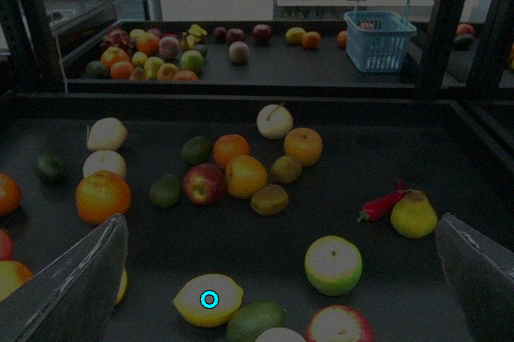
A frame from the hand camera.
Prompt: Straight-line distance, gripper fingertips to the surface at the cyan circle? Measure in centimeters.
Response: 44.5 cm

